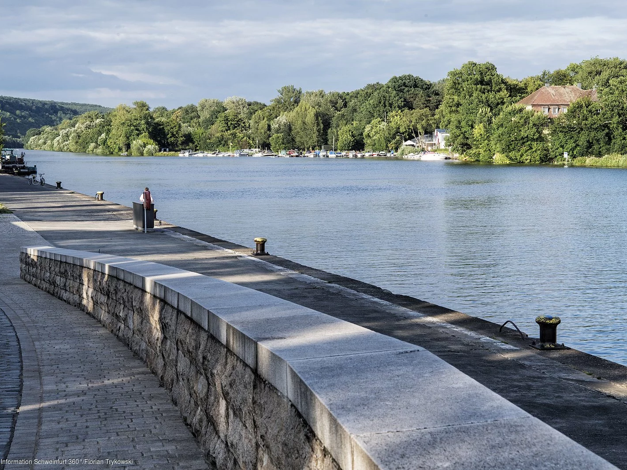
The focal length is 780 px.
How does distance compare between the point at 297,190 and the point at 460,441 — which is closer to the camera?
the point at 460,441

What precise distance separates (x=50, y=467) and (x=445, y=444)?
3.73 meters

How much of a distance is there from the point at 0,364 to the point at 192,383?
3.57m

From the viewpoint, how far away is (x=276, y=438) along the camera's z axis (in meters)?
4.33

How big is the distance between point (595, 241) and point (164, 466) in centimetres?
2903

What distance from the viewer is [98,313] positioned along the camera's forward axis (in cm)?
1156

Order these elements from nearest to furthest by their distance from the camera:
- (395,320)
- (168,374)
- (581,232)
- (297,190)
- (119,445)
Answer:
(119,445) < (168,374) < (395,320) < (581,232) < (297,190)

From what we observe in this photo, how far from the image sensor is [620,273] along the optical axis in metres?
23.5

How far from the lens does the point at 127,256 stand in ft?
68.9

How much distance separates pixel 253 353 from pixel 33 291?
12219 millimetres

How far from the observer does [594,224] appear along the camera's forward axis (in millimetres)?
38613

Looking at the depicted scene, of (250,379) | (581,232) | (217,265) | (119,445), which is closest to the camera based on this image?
(250,379)

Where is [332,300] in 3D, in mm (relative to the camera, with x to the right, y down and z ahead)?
(350, 1211, 14364)

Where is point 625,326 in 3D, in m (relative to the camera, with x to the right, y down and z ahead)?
(6.51, 1.91, 16.19)

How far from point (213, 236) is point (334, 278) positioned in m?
16.2

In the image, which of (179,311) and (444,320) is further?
(444,320)

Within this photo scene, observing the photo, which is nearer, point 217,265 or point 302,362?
point 302,362

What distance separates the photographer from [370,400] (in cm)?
350

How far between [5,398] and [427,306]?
822 centimetres

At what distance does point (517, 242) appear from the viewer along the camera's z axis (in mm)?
31419

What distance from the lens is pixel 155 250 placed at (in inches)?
888

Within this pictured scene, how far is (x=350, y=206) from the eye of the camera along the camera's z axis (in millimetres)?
50822

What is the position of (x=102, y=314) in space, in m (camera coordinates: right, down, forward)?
(-3.04, 1.14, 11.27)
